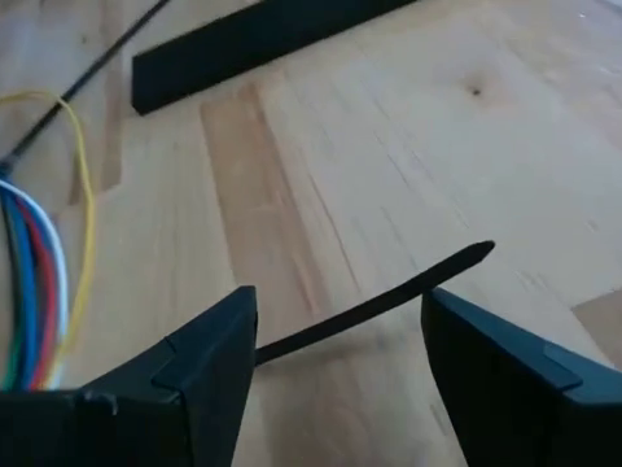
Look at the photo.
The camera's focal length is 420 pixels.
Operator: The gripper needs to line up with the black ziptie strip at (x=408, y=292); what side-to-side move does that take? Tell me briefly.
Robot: My estimate is 2.1 centimetres to the right.
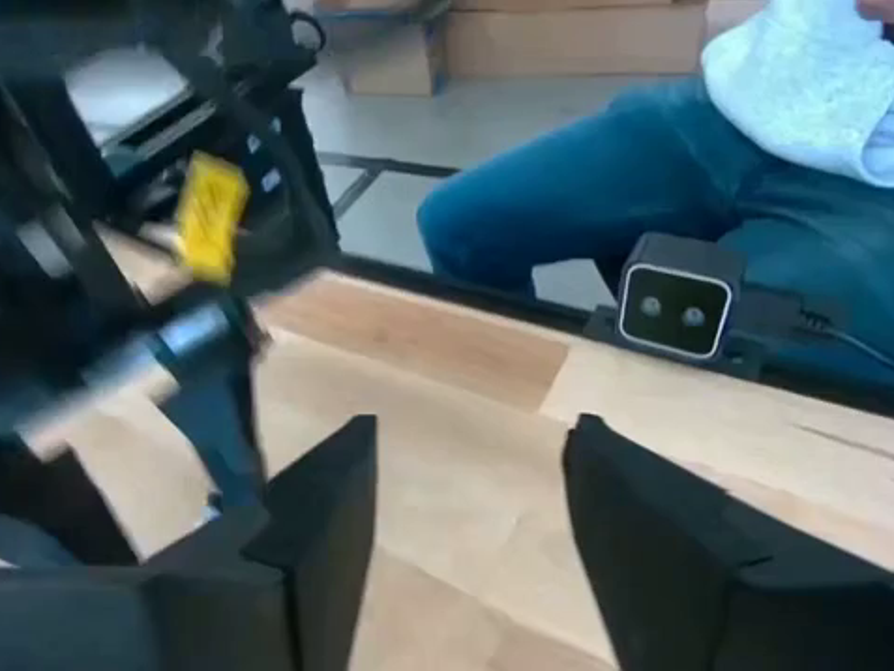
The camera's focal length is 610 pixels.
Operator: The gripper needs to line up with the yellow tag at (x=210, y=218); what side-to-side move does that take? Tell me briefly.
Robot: My estimate is 6.5 centimetres to the left.
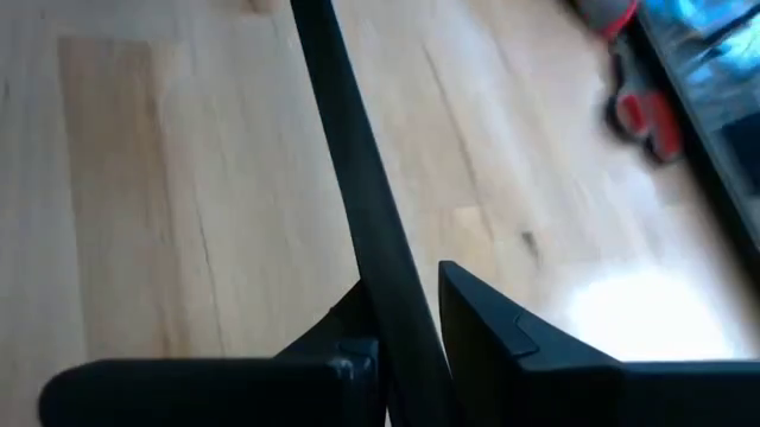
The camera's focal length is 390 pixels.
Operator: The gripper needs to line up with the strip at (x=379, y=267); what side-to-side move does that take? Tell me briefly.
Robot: My estimate is 1.0 centimetres to the left.
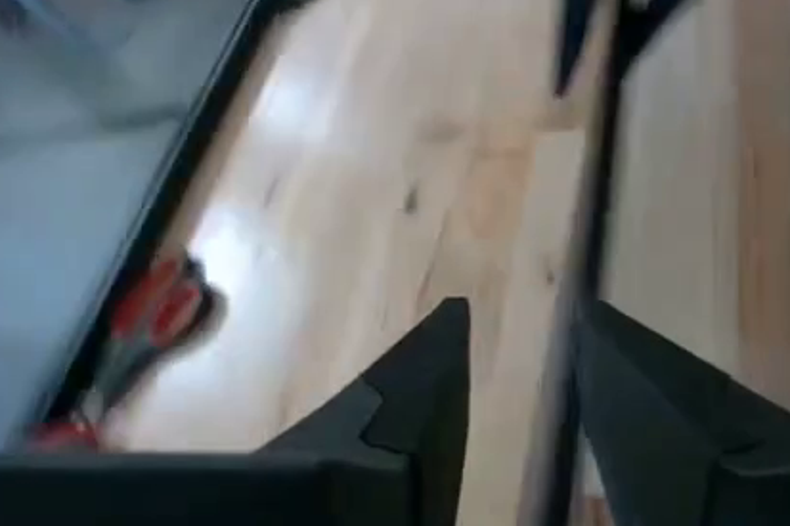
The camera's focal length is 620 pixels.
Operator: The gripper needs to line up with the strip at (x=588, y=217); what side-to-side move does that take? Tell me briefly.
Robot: My estimate is 4.8 centimetres to the right.
